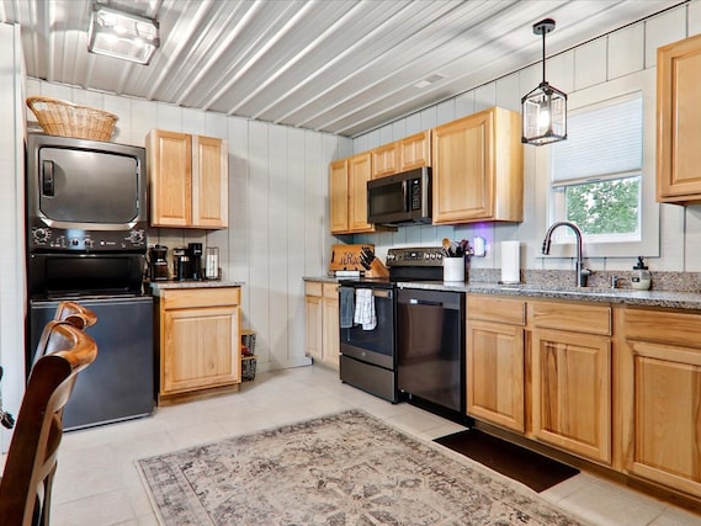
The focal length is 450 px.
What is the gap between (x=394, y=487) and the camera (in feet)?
7.27

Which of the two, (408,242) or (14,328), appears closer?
(14,328)

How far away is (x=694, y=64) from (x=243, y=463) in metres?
3.05

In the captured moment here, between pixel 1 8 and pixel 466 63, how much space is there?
2841 mm

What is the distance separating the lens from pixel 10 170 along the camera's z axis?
2647 millimetres

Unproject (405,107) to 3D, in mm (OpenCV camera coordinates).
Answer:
(518, -1448, 4184)

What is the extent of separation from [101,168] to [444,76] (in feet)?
8.66

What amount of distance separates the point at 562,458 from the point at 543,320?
782mm

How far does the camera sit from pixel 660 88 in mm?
2249

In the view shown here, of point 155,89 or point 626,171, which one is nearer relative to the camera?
point 626,171

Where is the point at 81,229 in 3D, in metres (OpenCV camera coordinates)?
(-1.90, -0.24, 3.20)

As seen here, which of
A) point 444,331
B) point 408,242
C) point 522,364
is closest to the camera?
point 522,364

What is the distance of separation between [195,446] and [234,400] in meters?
0.90

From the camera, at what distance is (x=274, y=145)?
467 centimetres

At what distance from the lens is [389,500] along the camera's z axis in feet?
6.88

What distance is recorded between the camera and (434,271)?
399cm

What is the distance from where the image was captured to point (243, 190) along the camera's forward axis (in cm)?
445

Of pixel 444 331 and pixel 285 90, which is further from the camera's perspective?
pixel 285 90

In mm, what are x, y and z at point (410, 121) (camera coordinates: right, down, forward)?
(589, -1381, 4371)

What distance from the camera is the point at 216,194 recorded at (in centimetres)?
393

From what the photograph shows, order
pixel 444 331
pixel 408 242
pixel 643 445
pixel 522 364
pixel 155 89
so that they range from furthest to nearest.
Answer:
pixel 408 242 > pixel 155 89 > pixel 444 331 > pixel 522 364 > pixel 643 445

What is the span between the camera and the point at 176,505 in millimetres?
2050

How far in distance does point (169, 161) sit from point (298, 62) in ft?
4.45
